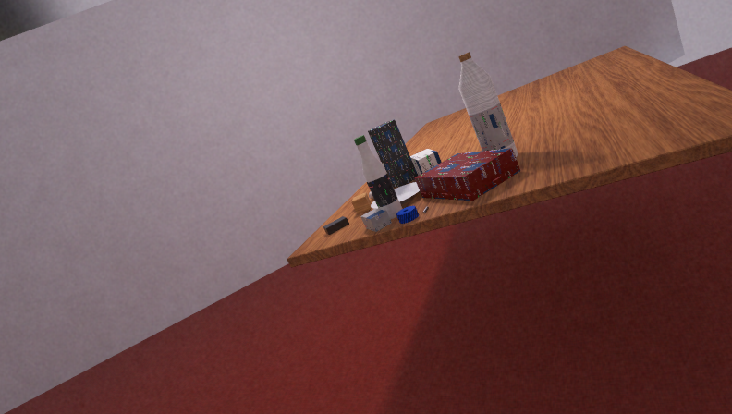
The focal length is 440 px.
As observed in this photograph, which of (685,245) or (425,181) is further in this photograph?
(685,245)

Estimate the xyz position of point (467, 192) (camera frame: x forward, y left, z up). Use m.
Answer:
(1.031, -0.239, 0.034)

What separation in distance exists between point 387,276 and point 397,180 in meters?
1.407

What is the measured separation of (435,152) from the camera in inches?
54.14

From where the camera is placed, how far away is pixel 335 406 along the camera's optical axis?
1796 millimetres

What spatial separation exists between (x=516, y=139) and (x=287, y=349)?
170.1 cm

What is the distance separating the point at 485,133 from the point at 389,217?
1.163 feet

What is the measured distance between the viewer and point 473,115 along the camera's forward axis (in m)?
1.190

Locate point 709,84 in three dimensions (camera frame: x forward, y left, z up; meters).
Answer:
(1.084, -0.847, 0.302)

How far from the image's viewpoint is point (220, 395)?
227.5 cm

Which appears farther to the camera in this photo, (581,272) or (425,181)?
(581,272)

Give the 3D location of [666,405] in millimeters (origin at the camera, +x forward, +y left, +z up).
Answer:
(1201, -820, -539)

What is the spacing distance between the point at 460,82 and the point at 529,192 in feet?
1.332

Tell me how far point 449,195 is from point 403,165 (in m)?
0.380

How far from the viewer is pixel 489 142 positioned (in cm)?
119.8

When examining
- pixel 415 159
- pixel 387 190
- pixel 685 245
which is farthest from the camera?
pixel 685 245

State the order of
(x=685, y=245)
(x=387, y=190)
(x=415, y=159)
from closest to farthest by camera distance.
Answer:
(x=387, y=190), (x=415, y=159), (x=685, y=245)

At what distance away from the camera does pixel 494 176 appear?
104.9 cm

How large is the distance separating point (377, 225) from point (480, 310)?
1088 mm

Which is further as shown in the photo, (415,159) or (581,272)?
(581,272)

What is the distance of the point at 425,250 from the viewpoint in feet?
9.484

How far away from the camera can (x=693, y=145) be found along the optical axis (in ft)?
2.621

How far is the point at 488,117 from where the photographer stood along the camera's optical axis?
46.17 inches
